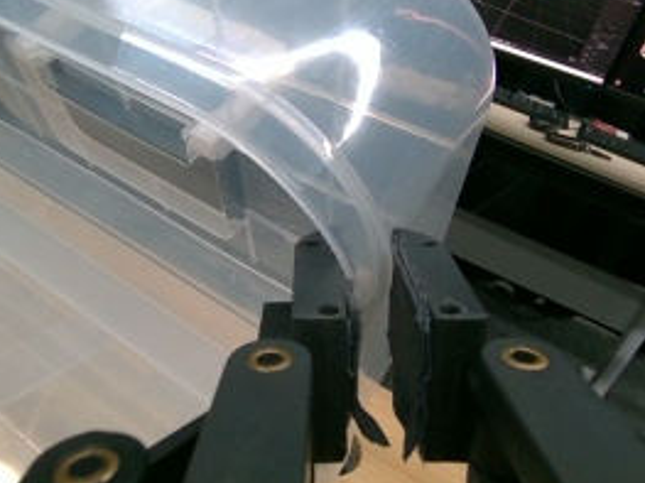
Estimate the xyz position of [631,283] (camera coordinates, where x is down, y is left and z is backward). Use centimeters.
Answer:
(11.8, -88.0, -151.3)

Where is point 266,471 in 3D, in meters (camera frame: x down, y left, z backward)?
(0.022, 0.005, -0.052)

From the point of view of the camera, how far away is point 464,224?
1.645 m

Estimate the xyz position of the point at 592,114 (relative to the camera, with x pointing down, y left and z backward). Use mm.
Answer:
(-351, -741, -1454)

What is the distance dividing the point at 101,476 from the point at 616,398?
6.415ft

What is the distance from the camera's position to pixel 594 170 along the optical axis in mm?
998

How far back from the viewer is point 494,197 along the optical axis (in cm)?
184.0

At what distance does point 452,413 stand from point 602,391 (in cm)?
178.0

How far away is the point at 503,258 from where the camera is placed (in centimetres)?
163.8

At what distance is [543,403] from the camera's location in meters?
0.061

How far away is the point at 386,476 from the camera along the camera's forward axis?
0.372 metres

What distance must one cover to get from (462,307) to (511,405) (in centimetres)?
1.9

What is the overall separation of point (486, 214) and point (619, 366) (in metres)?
0.627

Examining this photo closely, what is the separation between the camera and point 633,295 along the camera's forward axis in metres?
1.510

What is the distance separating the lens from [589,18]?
1342 mm

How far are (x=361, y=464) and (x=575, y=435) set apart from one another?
1.133 ft

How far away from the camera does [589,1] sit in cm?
132.7
